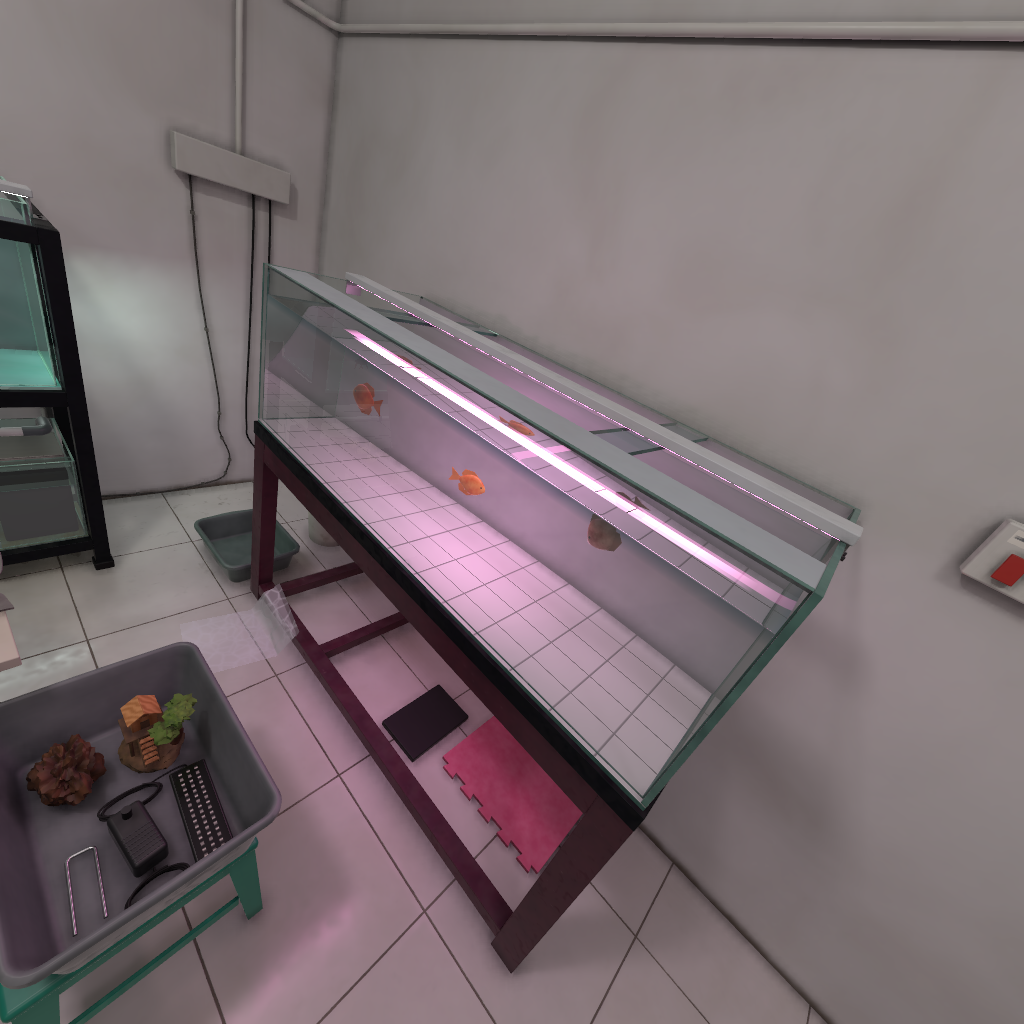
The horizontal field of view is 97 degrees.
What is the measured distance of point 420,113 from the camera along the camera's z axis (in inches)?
56.78

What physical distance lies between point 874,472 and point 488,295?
3.652 feet

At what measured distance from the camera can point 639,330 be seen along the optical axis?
1.111m

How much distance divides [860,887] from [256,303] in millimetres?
2696

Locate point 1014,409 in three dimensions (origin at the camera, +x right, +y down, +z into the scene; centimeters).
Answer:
(82.1, -16.7, 73.3)

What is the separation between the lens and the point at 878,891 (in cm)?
99.4

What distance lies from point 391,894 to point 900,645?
1.258 m

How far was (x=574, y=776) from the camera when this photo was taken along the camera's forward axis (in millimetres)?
775

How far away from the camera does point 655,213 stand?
103.6cm

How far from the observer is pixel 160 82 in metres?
1.393

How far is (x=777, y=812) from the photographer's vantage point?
43.62 inches

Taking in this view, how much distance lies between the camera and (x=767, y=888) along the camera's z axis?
3.810 ft

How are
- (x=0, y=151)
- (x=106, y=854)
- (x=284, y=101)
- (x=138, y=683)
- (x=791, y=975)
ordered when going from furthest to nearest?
1. (x=284, y=101)
2. (x=0, y=151)
3. (x=791, y=975)
4. (x=138, y=683)
5. (x=106, y=854)

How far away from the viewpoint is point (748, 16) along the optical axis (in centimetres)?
86.2

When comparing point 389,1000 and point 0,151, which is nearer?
point 389,1000

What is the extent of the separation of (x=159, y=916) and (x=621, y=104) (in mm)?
1836

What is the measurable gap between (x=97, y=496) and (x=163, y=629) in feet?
1.595

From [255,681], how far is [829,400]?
171.2 cm

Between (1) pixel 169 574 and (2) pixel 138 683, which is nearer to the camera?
(2) pixel 138 683

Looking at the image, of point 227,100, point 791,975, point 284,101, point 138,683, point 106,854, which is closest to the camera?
point 106,854

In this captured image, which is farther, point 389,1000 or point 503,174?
point 503,174

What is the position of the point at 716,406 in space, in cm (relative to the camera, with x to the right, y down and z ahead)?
(46.8, -24.2, 102.7)

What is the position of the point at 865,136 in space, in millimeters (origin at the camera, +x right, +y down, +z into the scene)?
(620, -659, 788)
